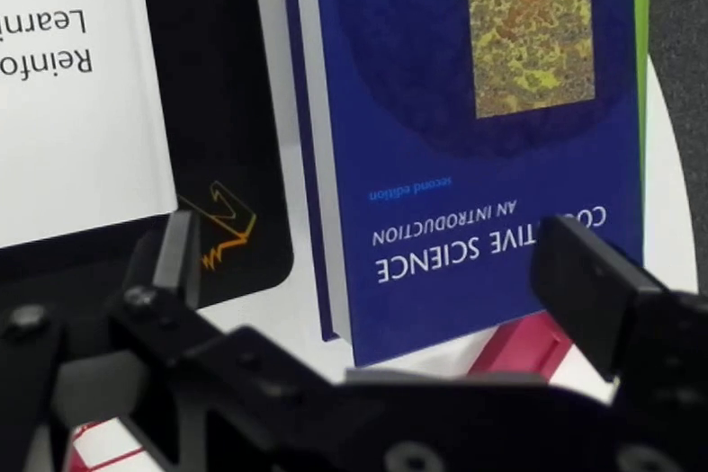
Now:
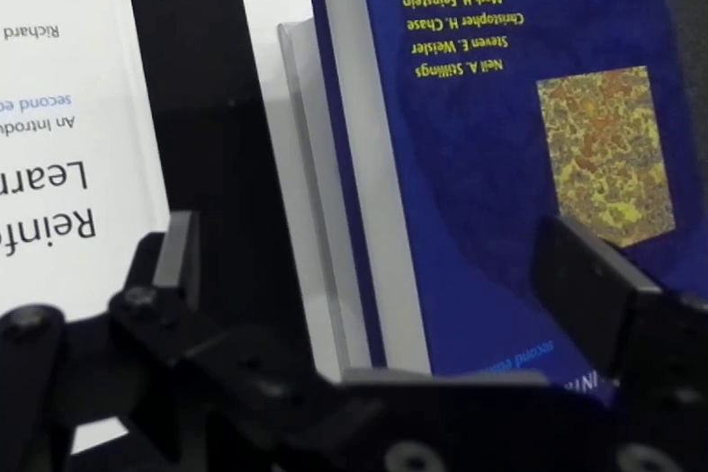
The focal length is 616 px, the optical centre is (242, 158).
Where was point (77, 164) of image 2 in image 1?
[78, 12]
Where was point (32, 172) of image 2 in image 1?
[41, 16]
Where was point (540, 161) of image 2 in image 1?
[459, 28]
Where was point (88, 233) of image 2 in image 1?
[86, 68]
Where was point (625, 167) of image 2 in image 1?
[549, 40]
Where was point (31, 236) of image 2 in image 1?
[40, 67]
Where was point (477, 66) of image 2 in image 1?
out of view
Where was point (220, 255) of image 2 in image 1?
[206, 103]
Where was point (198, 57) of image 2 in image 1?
out of view
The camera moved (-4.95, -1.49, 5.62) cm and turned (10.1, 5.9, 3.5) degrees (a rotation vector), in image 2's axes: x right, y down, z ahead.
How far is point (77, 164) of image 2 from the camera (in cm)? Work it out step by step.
In image 1: (78, 12)
Lens distortion: small
With the camera's turn undone = (78, 12) rotated by (-10.1, -5.9, -3.5) degrees = (7, 132)
Shift in x = 7 − 77 = -70 px
Pixels from centre = 7 − 242 = -235 px
Depth = (focal length × move right − pixels from centre × move ahead) ÷ shift = (616 × (-4.95) − (-235) × 5.62) ÷ (-70) = (-3049.2 − (-1320.7)) ÷ (-70) = -1728.5 ÷ (-70) = 24.7 cm
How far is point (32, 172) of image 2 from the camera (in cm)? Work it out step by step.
In image 1: (41, 16)
Lens distortion: small
With the camera's turn undone = (41, 16) rotated by (-10.1, -5.9, -3.5) degrees = (-32, 138)
Shift in x = -32 − 32 = -64 px
Pixels from centre = -32 − 242 = -274 px
Depth = (focal length × move right − pixels from centre × move ahead) ÷ shift = (616 × (-4.95) − (-274) × 5.62) ÷ (-64) = (-3049.2 − (-1539.88)) ÷ (-64) = -1509.32 ÷ (-64) = 23.6 cm
